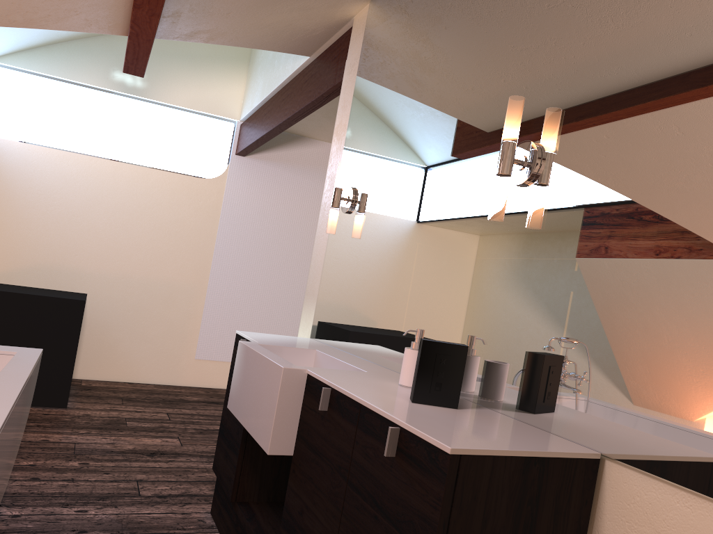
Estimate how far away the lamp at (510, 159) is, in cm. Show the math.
Endpoints: (523, 96), (500, 221)
Physical size: about 33.8 cm
Size in the image = sqrt((523 - 500)^2 + (221 - 96)^2) = 127 px
Focal length: about 620 px
Distance from the camera = focal length * physical size / size in the image = 620 * 33.8 / 127 = 165.0 cm
